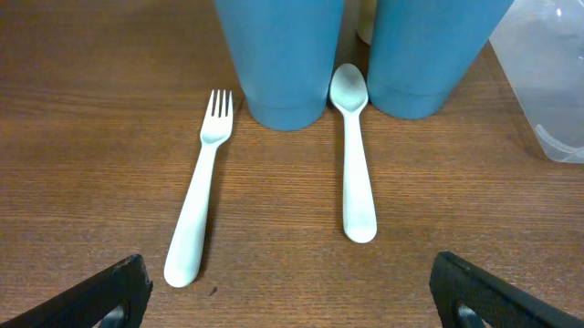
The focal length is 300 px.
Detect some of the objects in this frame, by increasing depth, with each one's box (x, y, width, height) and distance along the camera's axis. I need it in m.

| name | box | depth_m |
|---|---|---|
| blue cup | [214, 0, 130, 130] | 0.181 |
| white fork | [164, 90, 70, 198] | 0.185 |
| blue cup | [367, 0, 146, 119] | 0.194 |
| white spoon | [329, 64, 48, 179] | 0.257 |
| clear plastic container | [490, 0, 94, 163] | 0.291 |

